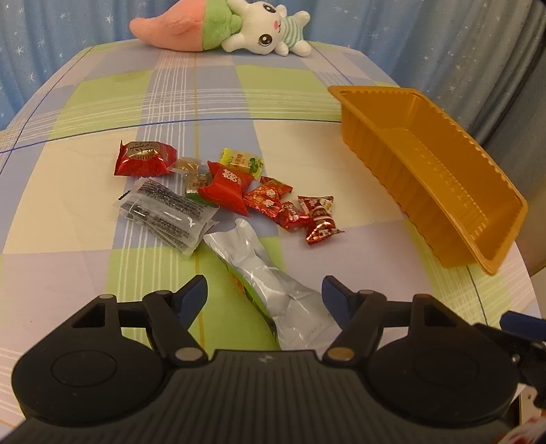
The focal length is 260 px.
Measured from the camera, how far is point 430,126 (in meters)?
0.343

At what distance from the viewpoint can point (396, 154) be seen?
0.221 m

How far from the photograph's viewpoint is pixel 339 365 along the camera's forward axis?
0.058 metres

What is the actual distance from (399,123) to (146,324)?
1.413ft

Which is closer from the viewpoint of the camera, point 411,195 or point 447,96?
point 411,195

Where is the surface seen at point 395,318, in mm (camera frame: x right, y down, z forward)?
(46, 36, 85)

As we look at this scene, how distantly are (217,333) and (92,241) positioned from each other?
13.7 centimetres

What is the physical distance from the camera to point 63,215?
7.72 inches

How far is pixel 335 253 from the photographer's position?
226 mm

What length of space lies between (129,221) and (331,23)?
0.747m

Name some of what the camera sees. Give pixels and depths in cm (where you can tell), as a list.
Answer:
- checked tablecloth [63,240]: 18.3 cm
- clear black-printed packet [167,213]
- long silver packet [268,288]: 17.5 cm
- yellow-green candy [241,161]: 25.4 cm
- empty orange tray [442,191]
- red pouch [143,158]: 21.7 cm

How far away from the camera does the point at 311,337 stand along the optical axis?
18.0cm

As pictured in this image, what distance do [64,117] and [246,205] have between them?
321mm

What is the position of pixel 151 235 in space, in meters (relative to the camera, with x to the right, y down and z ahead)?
(-0.104, 0.012, 0.205)

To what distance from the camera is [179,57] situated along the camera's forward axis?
15.92 inches

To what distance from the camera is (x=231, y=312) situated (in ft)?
0.600

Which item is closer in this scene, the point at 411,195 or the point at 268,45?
the point at 411,195

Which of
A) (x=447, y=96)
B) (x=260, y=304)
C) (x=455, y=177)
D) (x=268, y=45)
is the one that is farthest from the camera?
(x=447, y=96)
